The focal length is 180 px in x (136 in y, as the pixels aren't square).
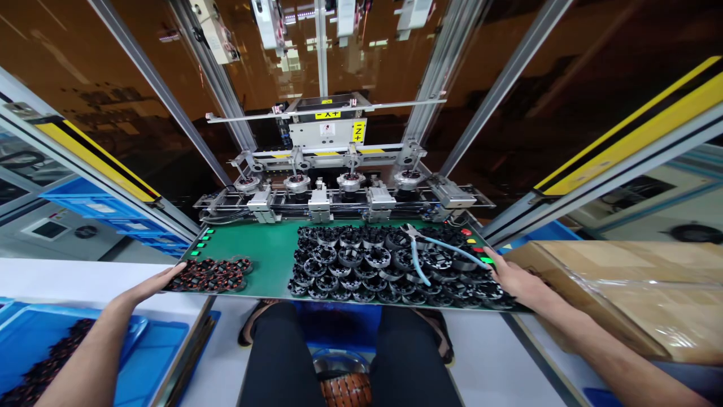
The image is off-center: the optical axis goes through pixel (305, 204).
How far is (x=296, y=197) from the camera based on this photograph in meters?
0.679

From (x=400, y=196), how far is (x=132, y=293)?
0.815m

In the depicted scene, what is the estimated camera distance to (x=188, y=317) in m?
0.514

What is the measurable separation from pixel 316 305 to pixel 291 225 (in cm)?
80.3

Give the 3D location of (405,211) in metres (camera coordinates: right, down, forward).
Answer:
(0.332, 0.031, 0.591)

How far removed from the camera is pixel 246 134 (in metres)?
1.160

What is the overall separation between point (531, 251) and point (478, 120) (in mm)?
582

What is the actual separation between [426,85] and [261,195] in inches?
42.18

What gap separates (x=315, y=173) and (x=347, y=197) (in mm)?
253

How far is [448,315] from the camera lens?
86.8 cm

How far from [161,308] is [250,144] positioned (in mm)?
1185

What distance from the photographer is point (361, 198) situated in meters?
0.709

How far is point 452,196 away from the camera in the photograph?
0.467m

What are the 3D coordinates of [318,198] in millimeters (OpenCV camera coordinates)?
(36, -22, 516)

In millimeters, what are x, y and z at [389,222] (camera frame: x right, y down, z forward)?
(265, 78, 568)

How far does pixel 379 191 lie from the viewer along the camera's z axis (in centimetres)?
51.8

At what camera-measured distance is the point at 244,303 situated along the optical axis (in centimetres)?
102.8

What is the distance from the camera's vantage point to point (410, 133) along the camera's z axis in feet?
3.475
